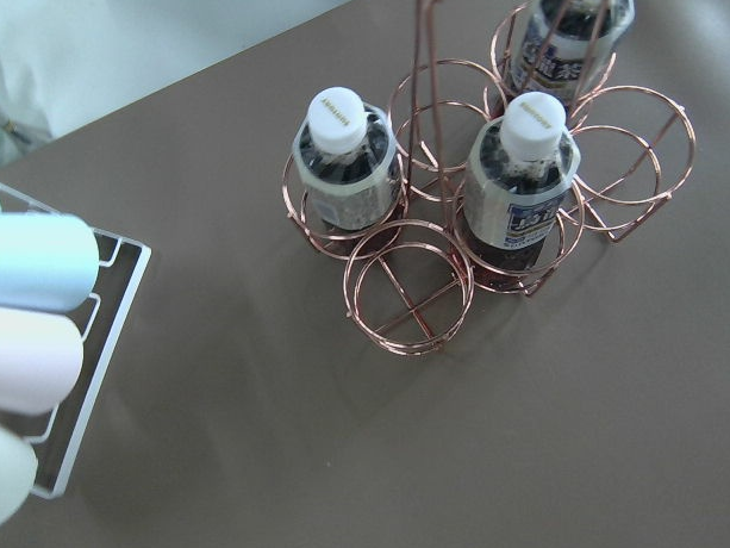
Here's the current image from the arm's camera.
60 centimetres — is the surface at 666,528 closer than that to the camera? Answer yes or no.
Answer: Yes
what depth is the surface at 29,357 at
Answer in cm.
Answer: 27.4
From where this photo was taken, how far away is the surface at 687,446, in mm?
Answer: 435
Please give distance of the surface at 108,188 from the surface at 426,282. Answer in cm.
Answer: 31.5
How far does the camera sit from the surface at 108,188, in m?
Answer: 0.531
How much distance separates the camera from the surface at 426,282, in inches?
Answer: 19.0
